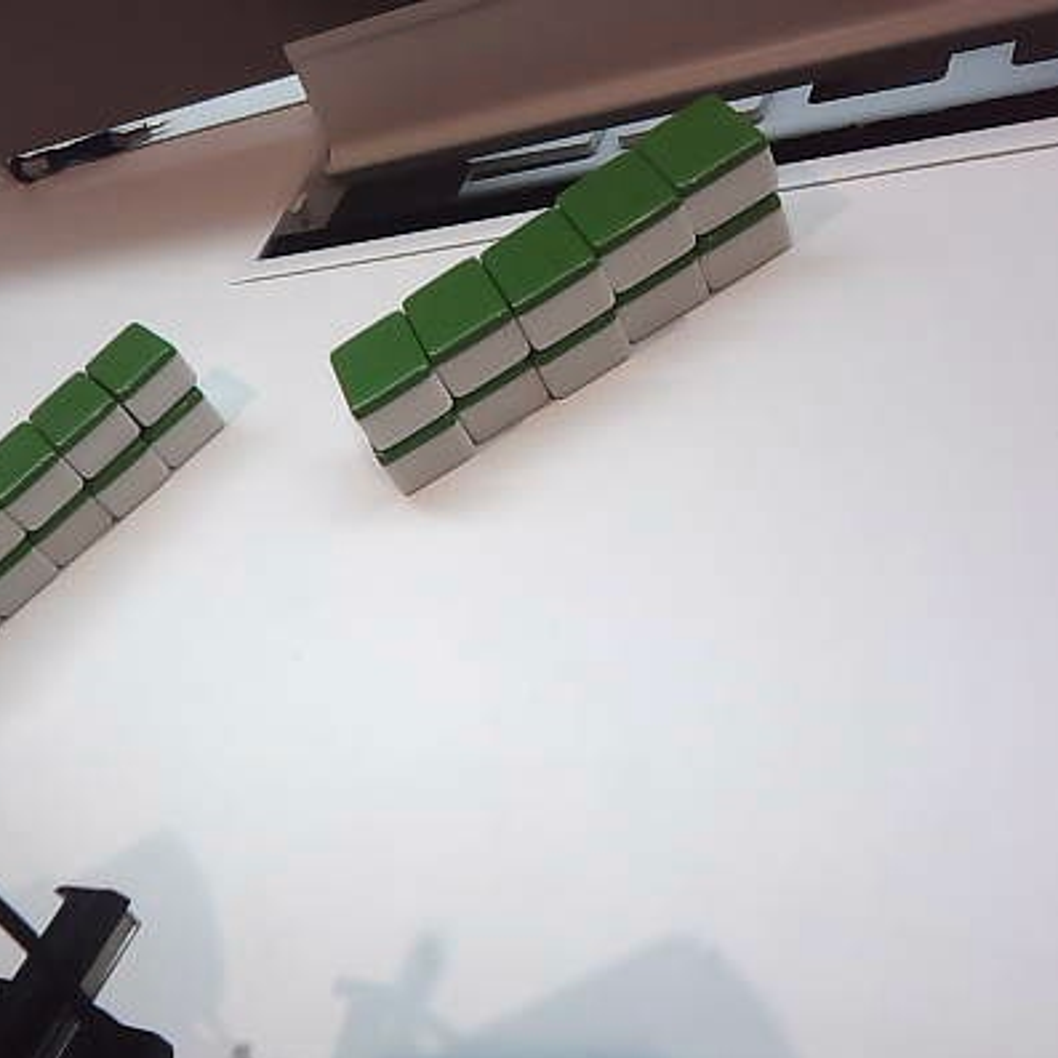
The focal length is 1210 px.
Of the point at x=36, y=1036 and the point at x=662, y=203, the point at x=36, y=1036 is higher.
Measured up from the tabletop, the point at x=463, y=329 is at 1.8 inches.
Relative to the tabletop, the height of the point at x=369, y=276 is 0.0 inches.
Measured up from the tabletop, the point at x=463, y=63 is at 1.0 inches.
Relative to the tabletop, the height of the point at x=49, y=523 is 0.8 inches.
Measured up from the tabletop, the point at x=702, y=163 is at 1.8 inches.
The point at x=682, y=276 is 0.6 inches above the tabletop.
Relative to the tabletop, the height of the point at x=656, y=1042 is 0.0 inches.
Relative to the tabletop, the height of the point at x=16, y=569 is 0.6 inches.
